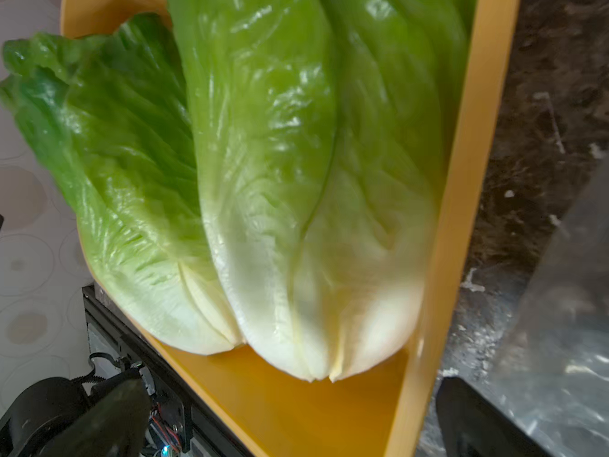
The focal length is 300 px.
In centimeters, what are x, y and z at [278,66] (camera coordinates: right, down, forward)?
(-0.7, -4.2, 8.3)

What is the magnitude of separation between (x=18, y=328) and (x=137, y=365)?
0.320 m

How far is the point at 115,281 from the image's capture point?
0.509ft

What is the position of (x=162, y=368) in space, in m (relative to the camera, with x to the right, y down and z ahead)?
(-0.185, 0.169, 0.389)

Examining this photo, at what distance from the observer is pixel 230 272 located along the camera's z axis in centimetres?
11.4

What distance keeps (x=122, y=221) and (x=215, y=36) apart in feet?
0.298

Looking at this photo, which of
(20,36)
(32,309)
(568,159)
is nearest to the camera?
(568,159)

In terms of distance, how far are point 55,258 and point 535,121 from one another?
72.2 centimetres

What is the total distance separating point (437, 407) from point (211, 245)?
0.094 meters

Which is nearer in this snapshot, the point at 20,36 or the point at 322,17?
the point at 322,17

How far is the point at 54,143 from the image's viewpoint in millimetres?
148

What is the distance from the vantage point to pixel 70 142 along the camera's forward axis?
13.4cm

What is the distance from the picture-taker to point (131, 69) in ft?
0.457

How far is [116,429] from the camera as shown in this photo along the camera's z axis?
3.10 inches

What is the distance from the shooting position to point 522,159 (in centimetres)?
12.8

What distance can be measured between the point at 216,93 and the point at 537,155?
0.125 m

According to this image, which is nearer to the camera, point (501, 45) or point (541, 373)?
point (501, 45)

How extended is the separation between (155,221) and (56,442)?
0.082 meters

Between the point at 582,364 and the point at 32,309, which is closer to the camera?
the point at 582,364

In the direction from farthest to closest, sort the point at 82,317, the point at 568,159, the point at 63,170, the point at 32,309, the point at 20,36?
the point at 82,317
the point at 32,309
the point at 20,36
the point at 63,170
the point at 568,159

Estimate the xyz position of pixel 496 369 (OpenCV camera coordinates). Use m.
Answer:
(0.088, 0.061, 0.145)

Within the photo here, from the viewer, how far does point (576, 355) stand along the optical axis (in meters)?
0.127

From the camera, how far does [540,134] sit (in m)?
0.123
